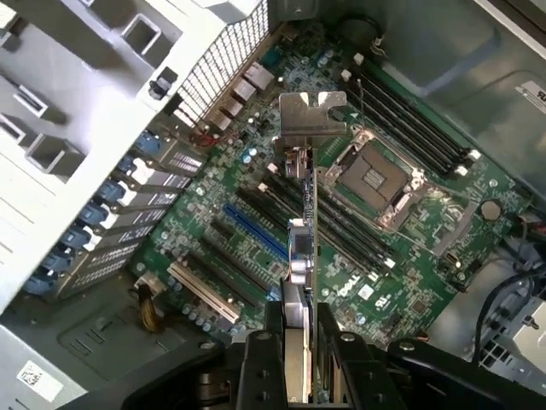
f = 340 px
**Question:** Does the processor socket at (373, 177) fall at a range of less than 23 cm from the camera? Answer in JSON.
**Answer:** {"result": false}

**Question:** The gpu at (302, 248) vs pixel (60, 109), which is nearer the lens? Answer in JSON.
**Answer:** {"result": "gpu at (302, 248)"}

**Question:** What's the distance to pixel (18, 241) from the camera position (cm)? A rough figure will do. Answer in JSON.
**Answer:** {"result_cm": 36}

**Question:** Pixel (494, 182) closer than 17 cm to the lens? Answer in JSON.
**Answer:** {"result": false}

**Question:** Is it pixel (136, 392) or pixel (419, 295) that's farther from the camera? Answer in JSON.
**Answer:** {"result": "pixel (419, 295)"}

